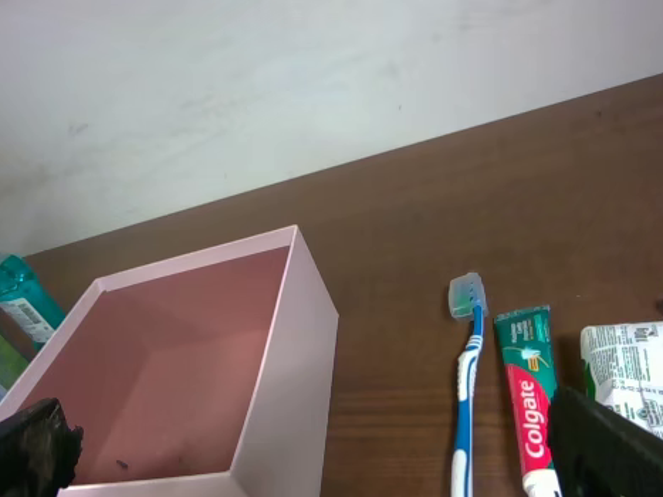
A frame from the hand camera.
Q: Sweeping across the picture rightward, which of the bottle at x=0, y=274 or the blue toothbrush at x=467, y=291 gets touched first?
A: The bottle
Q: Which way would a fan aimed from the bottle at x=0, y=274 at the blue toothbrush at x=467, y=291 push the air, right or left as seen by the camera?
A: Right
